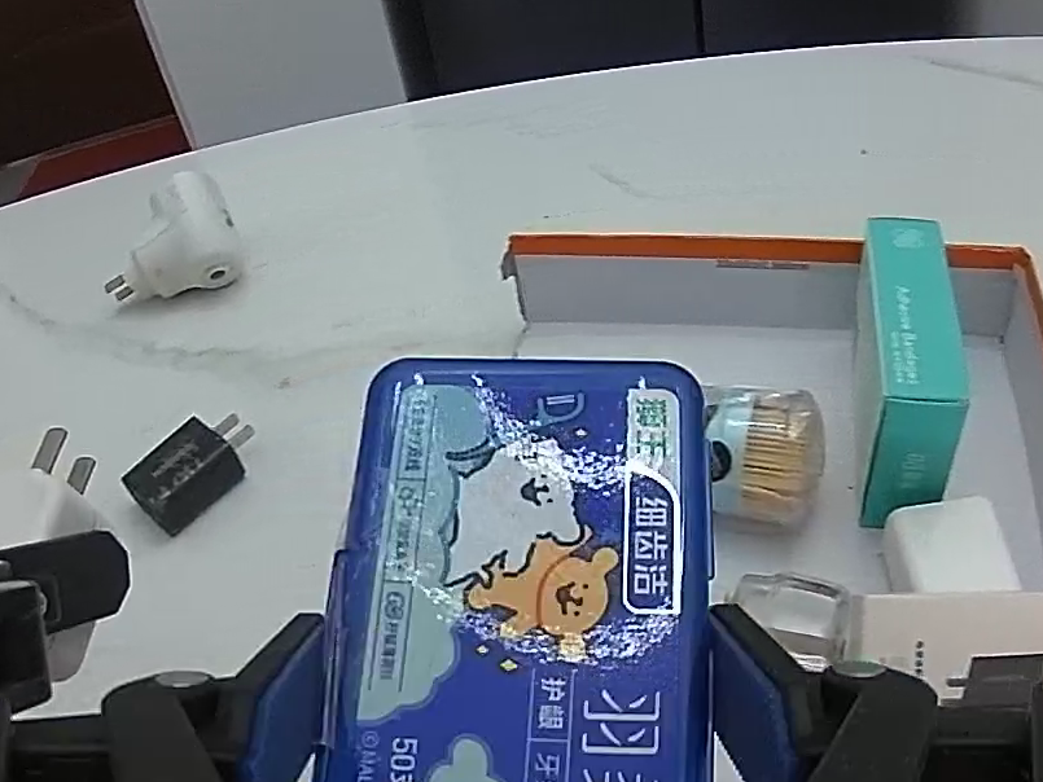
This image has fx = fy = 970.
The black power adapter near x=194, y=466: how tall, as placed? 2.2 cm.
